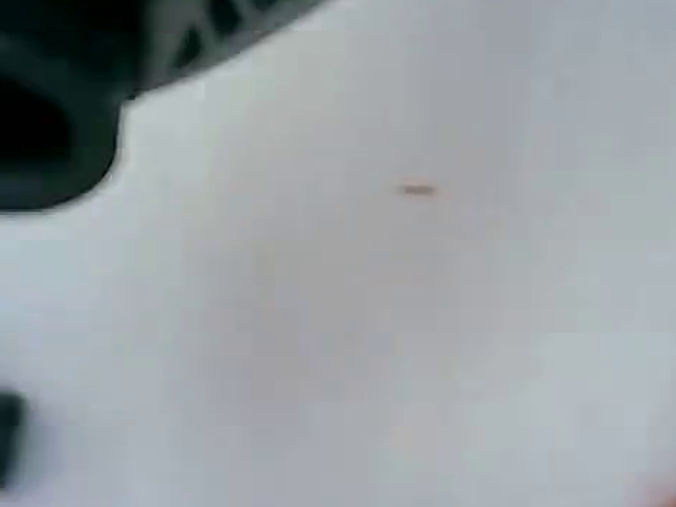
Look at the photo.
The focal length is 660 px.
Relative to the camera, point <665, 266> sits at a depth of twenty-seven centimetres.
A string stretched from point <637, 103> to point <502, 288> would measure ten centimetres.
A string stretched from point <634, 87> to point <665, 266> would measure eight centimetres.
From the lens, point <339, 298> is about twenty-eight centimetres away.
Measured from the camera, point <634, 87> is twenty-nine centimetres away.
